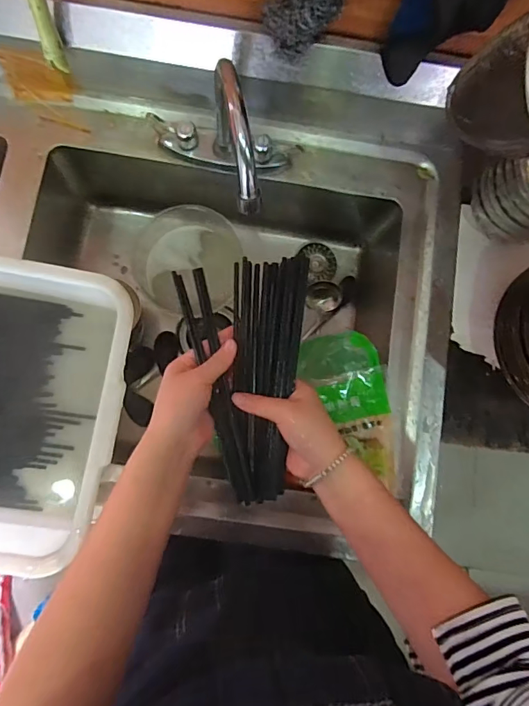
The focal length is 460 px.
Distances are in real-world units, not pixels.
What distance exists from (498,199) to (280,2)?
0.33m

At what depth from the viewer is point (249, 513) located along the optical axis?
0.65m

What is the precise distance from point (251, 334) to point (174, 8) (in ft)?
1.25

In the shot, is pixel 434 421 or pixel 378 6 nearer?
pixel 378 6

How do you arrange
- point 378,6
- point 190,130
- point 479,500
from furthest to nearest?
1. point 479,500
2. point 190,130
3. point 378,6

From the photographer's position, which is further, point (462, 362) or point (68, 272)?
point (462, 362)

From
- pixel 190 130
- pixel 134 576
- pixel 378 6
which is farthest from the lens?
pixel 190 130

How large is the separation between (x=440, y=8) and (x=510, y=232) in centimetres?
26.9

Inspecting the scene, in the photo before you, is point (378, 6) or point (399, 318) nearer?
point (378, 6)

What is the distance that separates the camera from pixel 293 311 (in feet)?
1.48

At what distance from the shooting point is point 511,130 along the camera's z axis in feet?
1.32

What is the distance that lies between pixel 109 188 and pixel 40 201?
0.487 feet

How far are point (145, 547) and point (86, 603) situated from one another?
55 millimetres

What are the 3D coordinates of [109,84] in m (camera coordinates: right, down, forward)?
(-0.208, -0.362, 0.588)

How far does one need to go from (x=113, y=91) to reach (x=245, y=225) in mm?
277

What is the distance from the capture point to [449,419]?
59.5 cm

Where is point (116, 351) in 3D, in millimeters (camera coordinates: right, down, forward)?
(-156, -2, 475)

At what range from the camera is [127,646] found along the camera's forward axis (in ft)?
1.14

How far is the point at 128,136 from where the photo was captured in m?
0.60

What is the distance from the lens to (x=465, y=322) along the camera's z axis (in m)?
0.60

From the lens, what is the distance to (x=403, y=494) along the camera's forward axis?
1.903 feet

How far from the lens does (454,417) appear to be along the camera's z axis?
596mm

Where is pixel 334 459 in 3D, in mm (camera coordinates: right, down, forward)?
(63, 95, 420)
